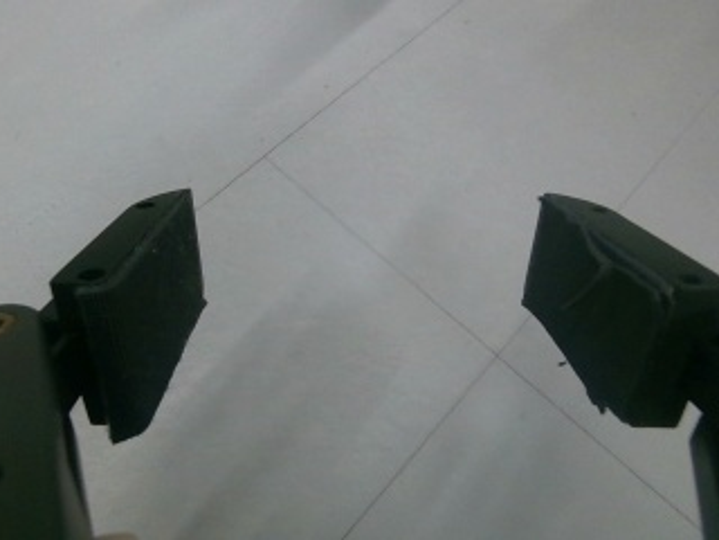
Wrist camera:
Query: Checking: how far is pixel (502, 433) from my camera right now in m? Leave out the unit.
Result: 0.124
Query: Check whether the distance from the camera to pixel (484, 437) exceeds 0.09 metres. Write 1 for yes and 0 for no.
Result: 1
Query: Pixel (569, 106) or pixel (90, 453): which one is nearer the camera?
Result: pixel (90, 453)
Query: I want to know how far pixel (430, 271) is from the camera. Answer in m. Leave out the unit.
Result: 0.141
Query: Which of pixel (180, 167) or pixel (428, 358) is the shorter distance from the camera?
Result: pixel (428, 358)
